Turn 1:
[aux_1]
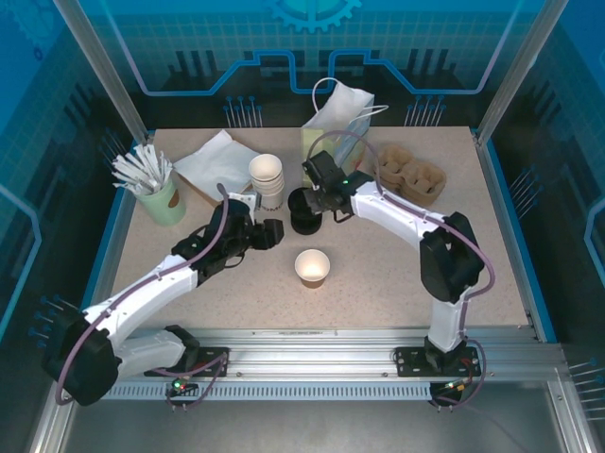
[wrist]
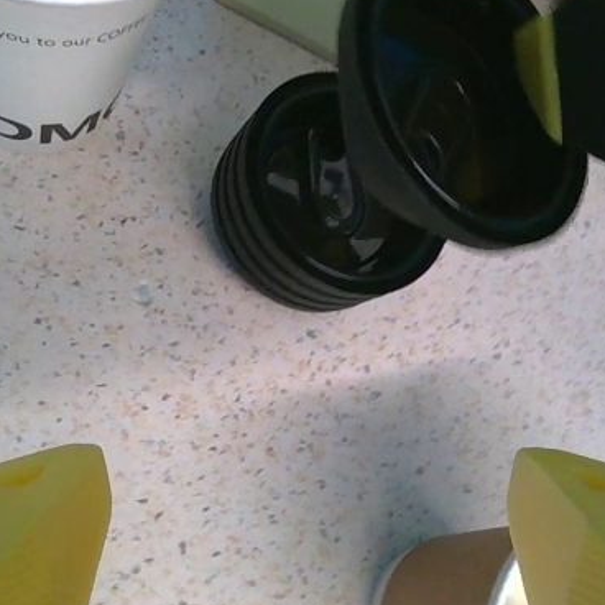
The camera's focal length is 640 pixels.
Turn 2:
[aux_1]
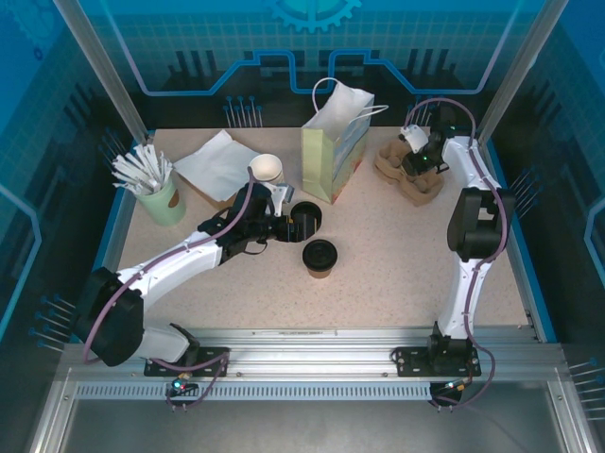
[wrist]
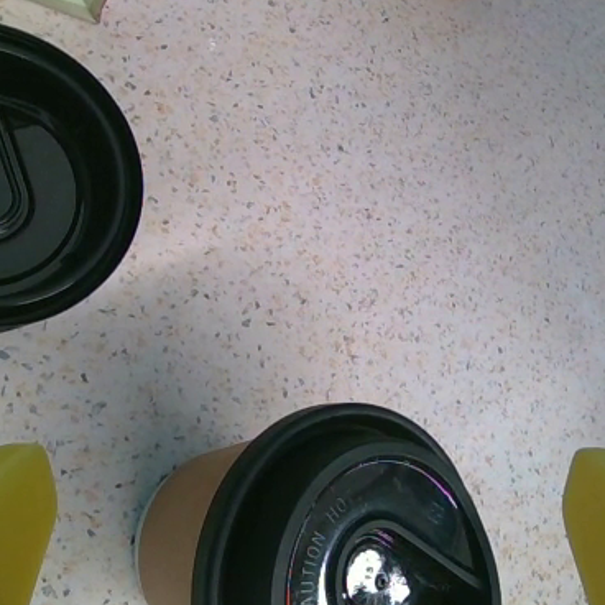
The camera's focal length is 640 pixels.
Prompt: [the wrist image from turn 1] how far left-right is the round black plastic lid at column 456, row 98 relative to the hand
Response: 48 mm right or so.

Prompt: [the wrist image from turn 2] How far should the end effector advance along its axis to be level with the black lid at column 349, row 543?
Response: The black lid at column 349, row 543 is 37 mm ahead.

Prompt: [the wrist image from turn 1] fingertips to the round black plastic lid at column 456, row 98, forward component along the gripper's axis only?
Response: 143 mm forward.

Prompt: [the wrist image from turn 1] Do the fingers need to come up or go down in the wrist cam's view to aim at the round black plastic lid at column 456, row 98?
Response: Looks like up.

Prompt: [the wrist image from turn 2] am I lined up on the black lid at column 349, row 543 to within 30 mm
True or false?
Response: false

